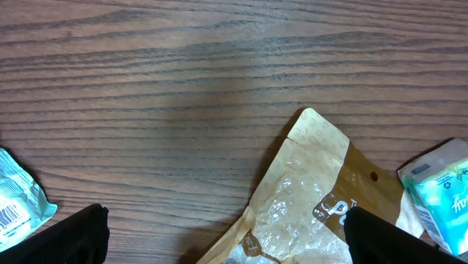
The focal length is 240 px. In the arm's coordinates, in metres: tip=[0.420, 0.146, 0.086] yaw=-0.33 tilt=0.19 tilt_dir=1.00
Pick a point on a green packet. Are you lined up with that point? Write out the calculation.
Green packet: pixel (26, 210)
Where the gripper would land: (226, 148)
Error right in the picture ≈ -0.150 m
Error up in the picture ≈ -0.045 m
Picture right, in the arm's axes = (cos(yaw), sin(yaw)) = (cos(-0.33), sin(-0.33)) = (0.946, -0.324)
Picture up, in the arm's axes = (-sin(yaw), cos(yaw)) = (0.324, 0.946)
Move = error right * picture right + error up * picture up = -0.150 * (0.946, -0.324) + (-0.045) * (0.324, 0.946) = (-0.156, 0.006) m
Target = tip + move = (0.420, 0.146) + (-0.156, 0.006) = (0.264, 0.152) m
Distance to move = sqrt((-0.156)^2 + 0.006^2) = 0.156 m
Lined up (within 0.02 m)? 0.156 >= 0.02, so no
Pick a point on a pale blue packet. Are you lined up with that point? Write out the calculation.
Pale blue packet: pixel (434, 175)
Where the gripper would land: (226, 148)
Error right in the picture ≈ 0.145 m
Error up in the picture ≈ -0.013 m
Picture right, in the arm's axes = (cos(yaw), sin(yaw)) = (cos(-0.33), sin(-0.33)) = (0.946, -0.324)
Picture up, in the arm's axes = (-sin(yaw), cos(yaw)) = (0.324, 0.946)
Move = error right * picture right + error up * picture up = 0.145 * (0.946, -0.324) + (-0.013) * (0.324, 0.946) = (0.133, -0.059) m
Target = tip + move = (0.420, 0.146) + (0.133, -0.059) = (0.553, 0.087) m
Distance to move = sqrt(0.133^2 + (-0.059)^2) = 0.145 m
Lined up (within 0.02 m)? 0.145 >= 0.02, so no
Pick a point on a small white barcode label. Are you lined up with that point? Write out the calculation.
Small white barcode label: pixel (426, 217)
Where the gripper would land: (226, 148)
Error right in the picture ≈ 0.154 m
Error up in the picture ≈ -0.051 m
Picture right, in the arm's axes = (cos(yaw), sin(yaw)) = (cos(-0.33), sin(-0.33)) = (0.946, -0.324)
Picture up, in the arm's axes = (-sin(yaw), cos(yaw)) = (0.324, 0.946)
Move = error right * picture right + error up * picture up = 0.154 * (0.946, -0.324) + (-0.051) * (0.324, 0.946) = (0.129, -0.098) m
Target = tip + move = (0.420, 0.146) + (0.129, -0.098) = (0.549, 0.048) m
Distance to move = sqrt(0.129^2 + (-0.098)^2) = 0.162 m
Lined up (within 0.02 m)? 0.162 >= 0.02, so no
